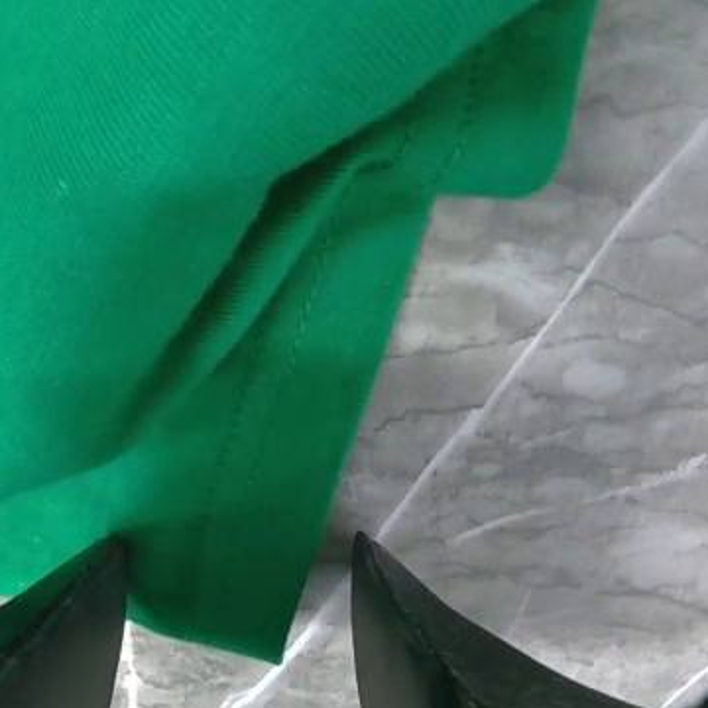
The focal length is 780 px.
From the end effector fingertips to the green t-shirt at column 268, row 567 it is 0.3 in.
